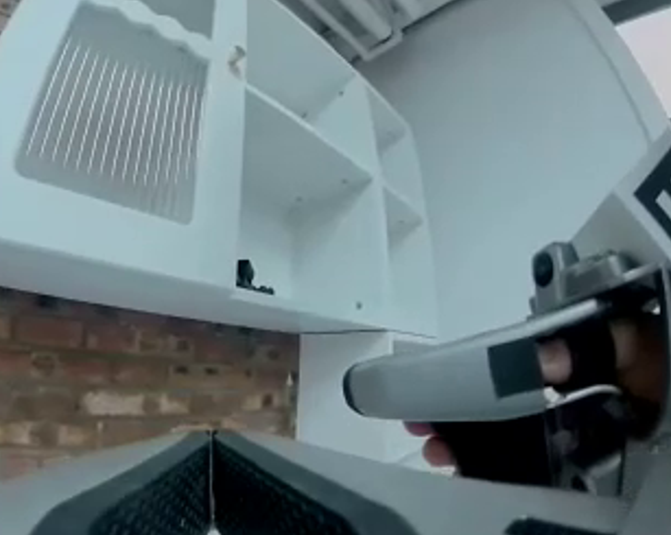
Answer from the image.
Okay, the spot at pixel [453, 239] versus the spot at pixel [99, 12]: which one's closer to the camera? the spot at pixel [99, 12]
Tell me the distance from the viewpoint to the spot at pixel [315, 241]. roughly 80.5 centimeters
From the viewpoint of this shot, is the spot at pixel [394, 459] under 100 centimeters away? yes
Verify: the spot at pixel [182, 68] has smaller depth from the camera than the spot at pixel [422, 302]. yes
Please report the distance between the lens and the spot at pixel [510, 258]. roughly 118.4 centimeters
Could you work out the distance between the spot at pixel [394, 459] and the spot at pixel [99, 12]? roughly 85.8 centimeters
